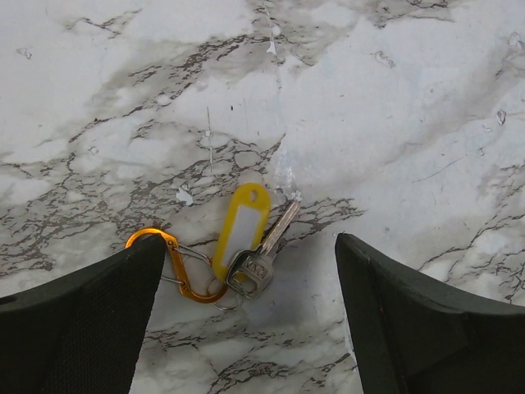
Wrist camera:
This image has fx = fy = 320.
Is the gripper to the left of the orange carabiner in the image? No.
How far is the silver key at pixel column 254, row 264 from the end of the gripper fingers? 1.4 centimetres.
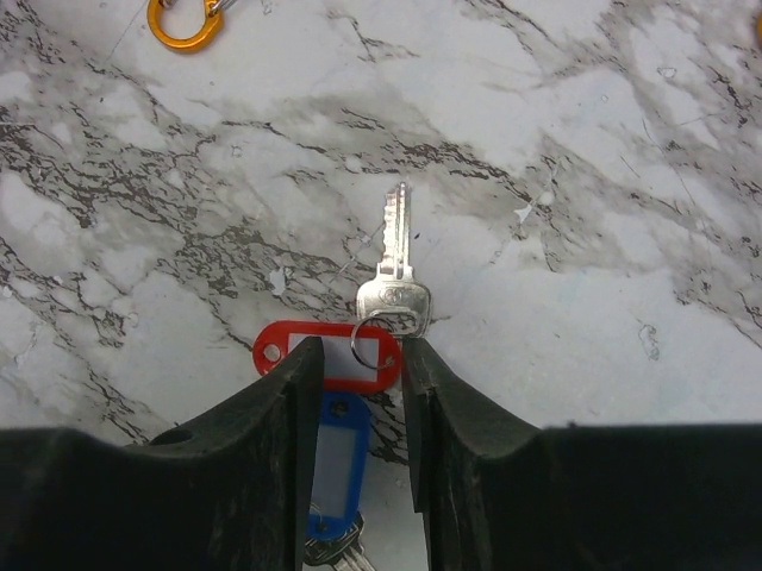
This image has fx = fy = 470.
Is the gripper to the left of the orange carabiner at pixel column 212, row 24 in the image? No.
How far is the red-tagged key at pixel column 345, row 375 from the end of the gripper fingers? 1.3 centimetres.
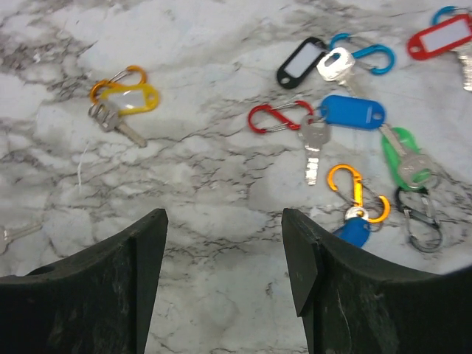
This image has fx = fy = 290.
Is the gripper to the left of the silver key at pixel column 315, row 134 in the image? Yes.
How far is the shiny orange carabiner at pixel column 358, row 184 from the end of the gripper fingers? 11.5 centimetres.
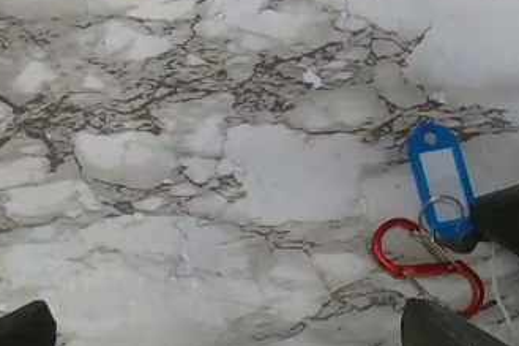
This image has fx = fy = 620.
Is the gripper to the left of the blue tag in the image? Yes.
